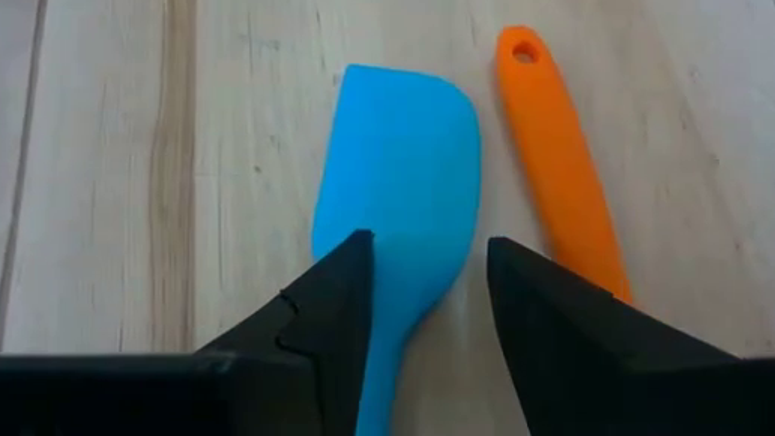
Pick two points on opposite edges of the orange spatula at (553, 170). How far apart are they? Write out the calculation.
Physical span: about 1.6 cm
Opposite edges: (529, 178), (591, 158)
Span in the image = sqrt((591 - 529)^2 + (178 - 158)^2) = 65 px
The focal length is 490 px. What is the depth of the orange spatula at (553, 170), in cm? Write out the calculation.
Depth = focal length * physical span / span in the image = 490 * 1.6 / 65 = 12.1 cm
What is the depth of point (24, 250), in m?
0.119
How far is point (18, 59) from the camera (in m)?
0.140
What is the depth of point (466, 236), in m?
0.114
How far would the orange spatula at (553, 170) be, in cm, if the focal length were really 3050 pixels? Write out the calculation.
Depth = focal length * physical span / span in the image = 3050 * 1.6 / 65 = 75.1 cm
